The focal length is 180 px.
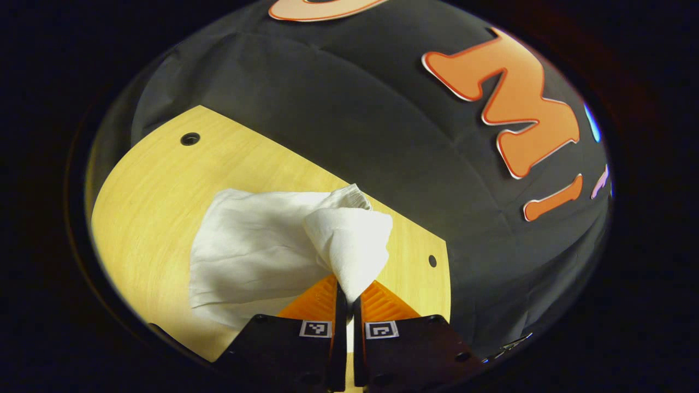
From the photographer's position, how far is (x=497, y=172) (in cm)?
30.0

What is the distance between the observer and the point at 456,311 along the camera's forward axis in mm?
600

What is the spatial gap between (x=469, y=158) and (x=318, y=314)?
399 mm

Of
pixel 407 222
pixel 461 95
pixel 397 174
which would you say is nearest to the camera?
pixel 461 95

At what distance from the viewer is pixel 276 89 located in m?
0.298

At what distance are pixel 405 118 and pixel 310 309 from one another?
0.349m

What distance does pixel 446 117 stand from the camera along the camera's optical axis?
0.254 meters

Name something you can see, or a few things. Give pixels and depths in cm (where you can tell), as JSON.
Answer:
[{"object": "light wooden table", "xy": [158, 186]}, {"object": "white cotton trousers", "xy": [256, 251], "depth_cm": 22.0}]

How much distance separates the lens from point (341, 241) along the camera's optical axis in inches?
4.96

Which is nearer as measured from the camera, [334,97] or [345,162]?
[334,97]

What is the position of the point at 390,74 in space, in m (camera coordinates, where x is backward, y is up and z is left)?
(-0.221, 0.244, -0.071)

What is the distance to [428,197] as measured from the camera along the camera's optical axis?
0.446 meters

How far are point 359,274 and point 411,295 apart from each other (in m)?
0.473

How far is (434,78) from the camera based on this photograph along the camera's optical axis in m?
0.199

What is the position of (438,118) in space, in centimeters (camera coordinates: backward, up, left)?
(-26.4, 17.1, -16.7)

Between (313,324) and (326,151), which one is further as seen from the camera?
(326,151)

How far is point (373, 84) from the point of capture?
0.248 meters

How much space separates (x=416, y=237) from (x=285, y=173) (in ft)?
1.607
